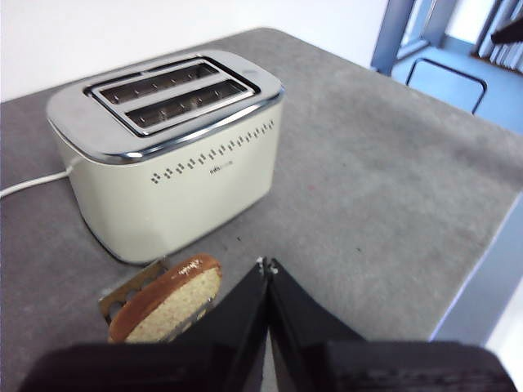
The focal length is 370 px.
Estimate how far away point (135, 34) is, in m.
0.811
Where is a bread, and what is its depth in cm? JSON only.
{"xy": [175, 296], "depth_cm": 28.4}
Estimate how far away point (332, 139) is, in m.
0.695
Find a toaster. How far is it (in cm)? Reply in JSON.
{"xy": [167, 140], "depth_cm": 34.8}
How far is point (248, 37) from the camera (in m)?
0.999
